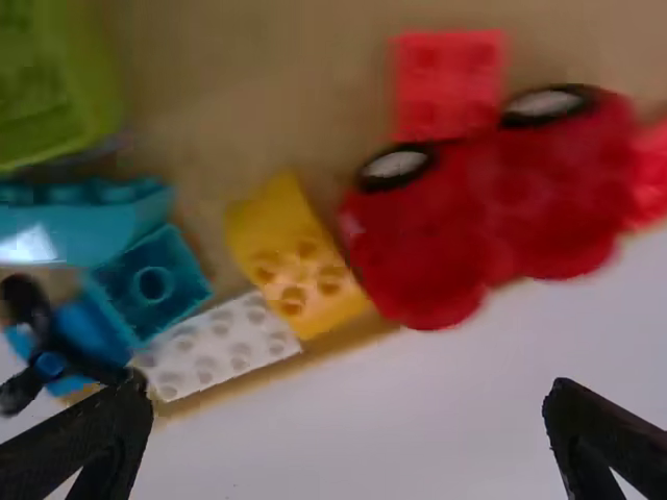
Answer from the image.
### How far is it, along the gripper's heading, from the fingertips to the yellow block at x=295, y=255? No need to be exact.
6 centimetres.

### How big is the sideways gap from the hand to the yellow block at x=295, y=255, and which way? No need to be exact.
Roughly 2 centimetres to the left for the yellow block at x=295, y=255.

